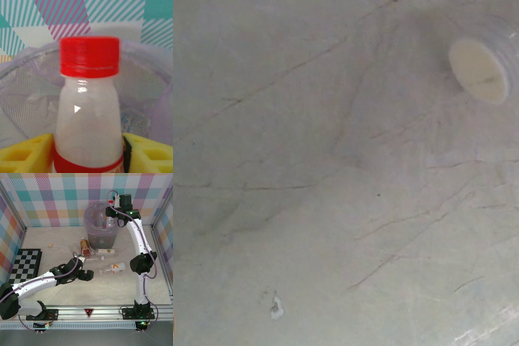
* **camera-to-worktop at (x=324, y=199) distance:** 21.9 cm.
* **camera-to-spot at pixel (x=203, y=197) distance:** 20.9 cm.
* **camera-to-spot at pixel (x=401, y=114) distance:** 23.2 cm.
* **camera-to-spot at pixel (x=201, y=106) distance:** 21.2 cm.
